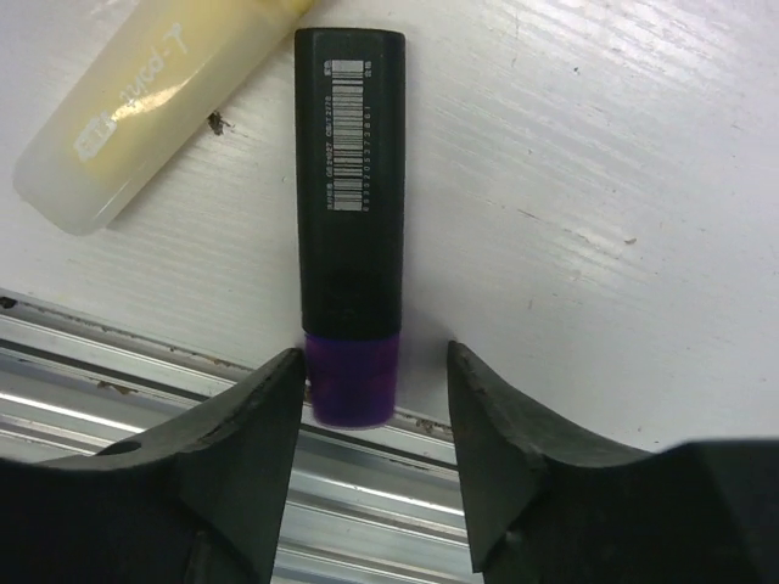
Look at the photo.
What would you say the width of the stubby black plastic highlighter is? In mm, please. Approx. 24 mm.
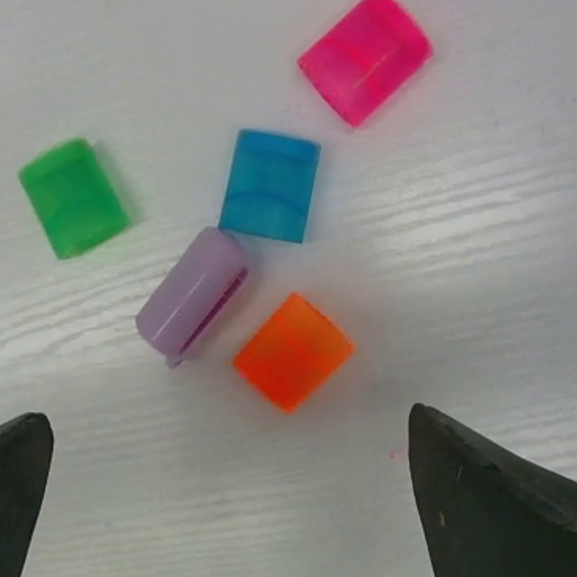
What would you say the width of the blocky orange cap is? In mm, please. Approx. 30 mm.
